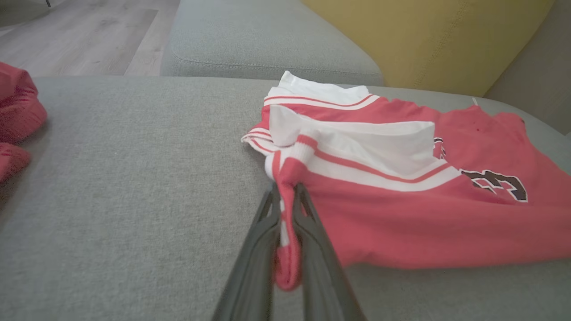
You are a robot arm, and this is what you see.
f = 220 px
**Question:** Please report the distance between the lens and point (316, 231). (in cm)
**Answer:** 7.7 cm

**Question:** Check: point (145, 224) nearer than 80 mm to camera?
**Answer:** nope

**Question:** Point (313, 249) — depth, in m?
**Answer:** 0.072 m

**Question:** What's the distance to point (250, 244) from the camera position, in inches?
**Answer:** 2.8 in

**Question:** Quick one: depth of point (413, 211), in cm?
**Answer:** 13.0 cm

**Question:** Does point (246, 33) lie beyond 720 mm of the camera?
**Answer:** nope

